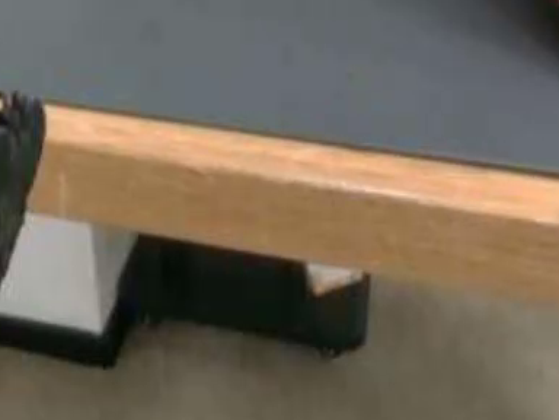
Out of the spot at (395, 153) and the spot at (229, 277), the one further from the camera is the spot at (229, 277).
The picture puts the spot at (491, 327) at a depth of 1.37 metres.
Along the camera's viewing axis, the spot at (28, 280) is 1.25 metres out.
